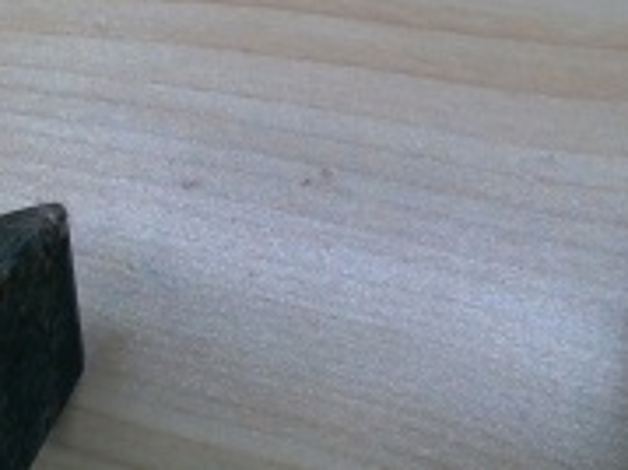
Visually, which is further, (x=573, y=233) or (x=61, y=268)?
(x=573, y=233)

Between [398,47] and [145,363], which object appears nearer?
[145,363]

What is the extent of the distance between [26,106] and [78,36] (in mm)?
15

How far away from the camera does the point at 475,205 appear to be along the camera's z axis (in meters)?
0.111

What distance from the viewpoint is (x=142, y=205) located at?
0.112 meters

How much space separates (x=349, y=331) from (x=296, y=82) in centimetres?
4.2

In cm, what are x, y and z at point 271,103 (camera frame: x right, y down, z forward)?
(-0.6, -2.1, 11.9)

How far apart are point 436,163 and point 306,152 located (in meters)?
0.020

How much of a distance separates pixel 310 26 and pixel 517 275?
53 millimetres

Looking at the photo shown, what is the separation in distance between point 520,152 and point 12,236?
0.239 feet

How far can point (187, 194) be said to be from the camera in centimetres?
11.2

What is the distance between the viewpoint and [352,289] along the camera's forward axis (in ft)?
0.347

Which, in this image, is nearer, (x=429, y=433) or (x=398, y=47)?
(x=429, y=433)

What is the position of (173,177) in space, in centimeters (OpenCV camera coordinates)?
(-2.1, -0.9, 11.4)

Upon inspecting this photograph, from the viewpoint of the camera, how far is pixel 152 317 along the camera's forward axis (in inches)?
4.10

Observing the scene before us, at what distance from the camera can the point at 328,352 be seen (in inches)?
4.01

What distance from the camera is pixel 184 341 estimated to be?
103 millimetres

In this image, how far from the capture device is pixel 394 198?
0.112 metres

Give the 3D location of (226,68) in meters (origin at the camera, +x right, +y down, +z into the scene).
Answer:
(-0.014, -0.027, 0.122)

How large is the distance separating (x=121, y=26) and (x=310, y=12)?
3.1 centimetres

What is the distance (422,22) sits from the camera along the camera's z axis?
12.6cm
